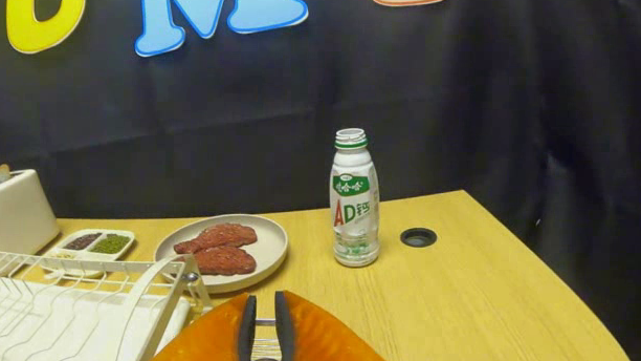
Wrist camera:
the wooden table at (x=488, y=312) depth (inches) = 12.5
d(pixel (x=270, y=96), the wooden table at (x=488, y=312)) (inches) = 20.4
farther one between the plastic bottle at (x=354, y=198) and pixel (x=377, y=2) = pixel (x=377, y=2)
